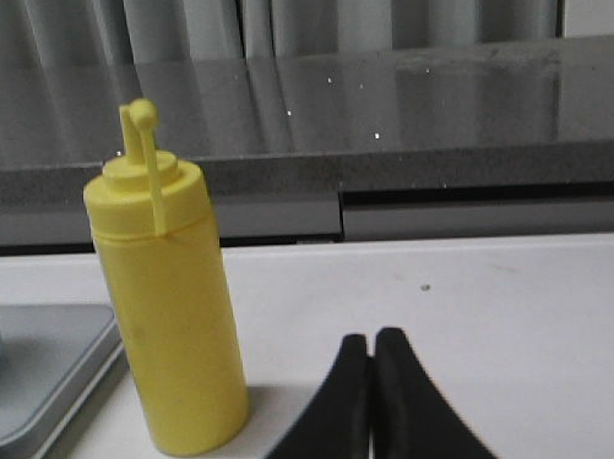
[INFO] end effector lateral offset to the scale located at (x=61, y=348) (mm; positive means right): -214
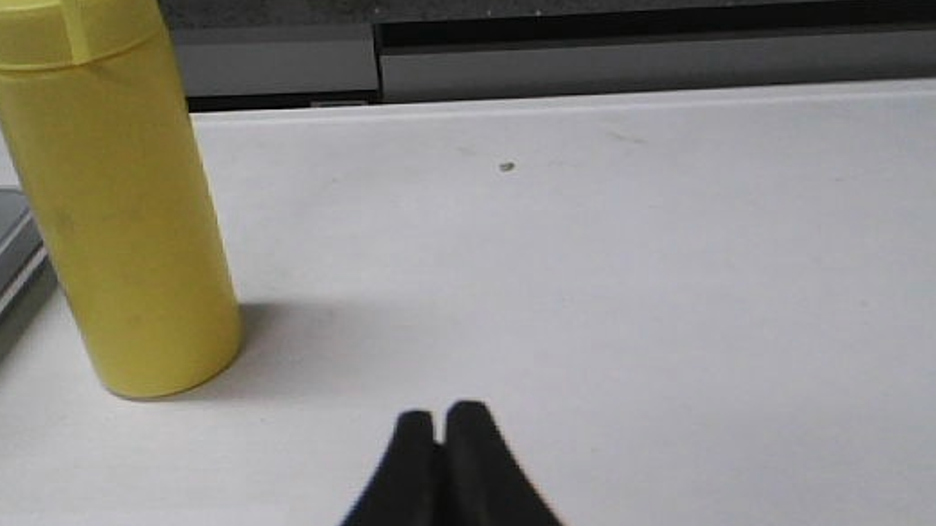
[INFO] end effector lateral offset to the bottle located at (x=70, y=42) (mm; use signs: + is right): -118
